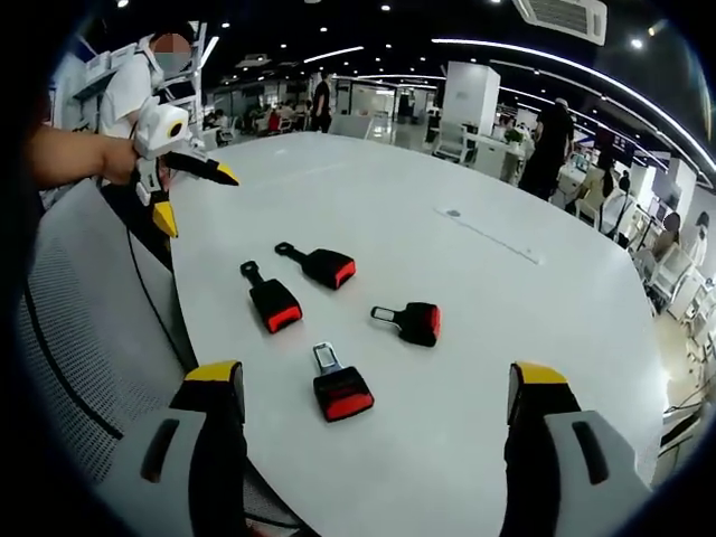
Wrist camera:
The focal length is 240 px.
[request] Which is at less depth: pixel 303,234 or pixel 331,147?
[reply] pixel 303,234
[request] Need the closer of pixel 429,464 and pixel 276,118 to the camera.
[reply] pixel 429,464
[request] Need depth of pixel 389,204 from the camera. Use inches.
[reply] 23.9
